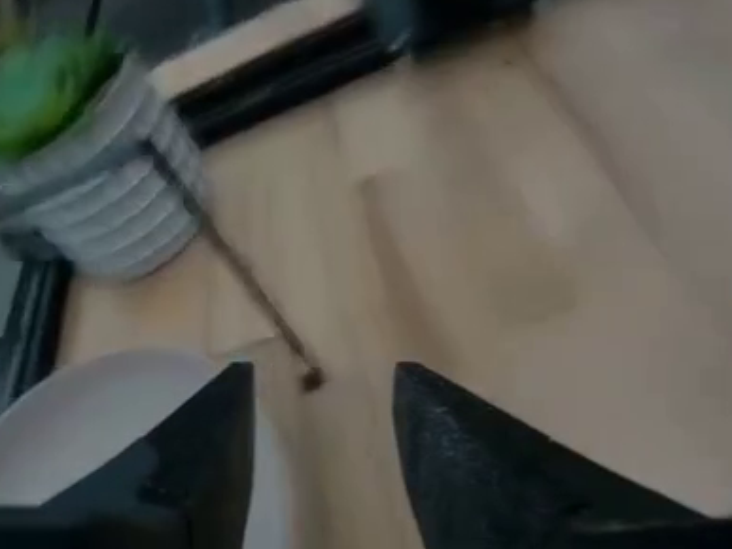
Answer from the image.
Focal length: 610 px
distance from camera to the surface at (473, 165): 39.6 centimeters
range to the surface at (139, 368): 27.6 centimeters
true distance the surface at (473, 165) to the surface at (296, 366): 16.8 centimeters
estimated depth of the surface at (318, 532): 28.0 centimeters
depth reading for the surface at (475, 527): 7.6 centimeters
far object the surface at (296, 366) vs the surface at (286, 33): the surface at (286, 33)
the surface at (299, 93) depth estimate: 49.3 centimeters
